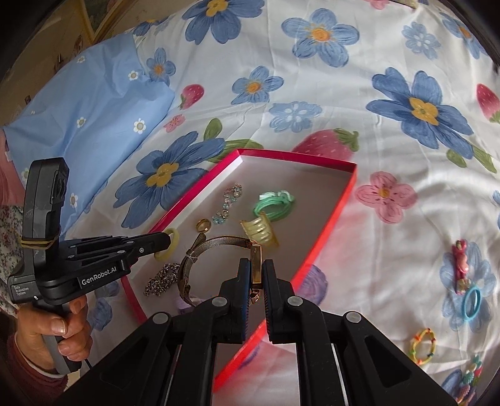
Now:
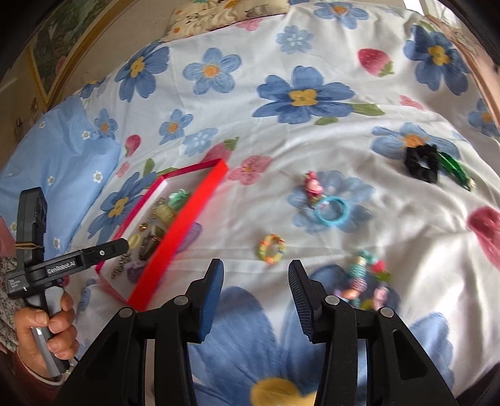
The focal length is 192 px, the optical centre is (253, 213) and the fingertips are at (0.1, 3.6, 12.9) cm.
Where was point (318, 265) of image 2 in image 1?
[451, 370]
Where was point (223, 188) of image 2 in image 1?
[353, 215]
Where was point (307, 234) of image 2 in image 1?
[450, 329]
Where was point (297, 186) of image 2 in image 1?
[446, 253]
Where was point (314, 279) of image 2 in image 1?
[444, 385]
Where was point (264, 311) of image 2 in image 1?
out of view
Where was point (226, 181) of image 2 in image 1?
[355, 202]
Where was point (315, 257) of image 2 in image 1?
[452, 361]
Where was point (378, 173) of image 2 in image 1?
out of view
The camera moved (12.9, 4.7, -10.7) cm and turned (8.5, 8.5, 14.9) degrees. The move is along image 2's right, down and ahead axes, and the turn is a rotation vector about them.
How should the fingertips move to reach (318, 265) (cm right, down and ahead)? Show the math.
Match in image 1: (451, 370)
Lens distortion: too large to triangulate
Depth by eye ≈ 16.1 cm
Right of the camera ≈ 5.8 cm
Down from the camera ≈ 4.7 cm
Offset = (right, down, depth) − fingertips = (5.8, 4.7, 16.1) − (0.1, 3.6, 12.9) = (5.7, 1.1, 3.2) cm
Between the fingers? no
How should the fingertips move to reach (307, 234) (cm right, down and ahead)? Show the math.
Match in image 1: (450, 329)
Lens distortion: too large to triangulate
Depth by eye ≈ 19.4 cm
Right of the camera ≈ 5.6 cm
Down from the camera ≈ 2.2 cm
Offset = (right, down, depth) − fingertips = (5.6, 2.2, 19.4) − (0.1, 3.6, 12.9) = (5.5, -1.4, 6.5) cm
Between the fingers? no
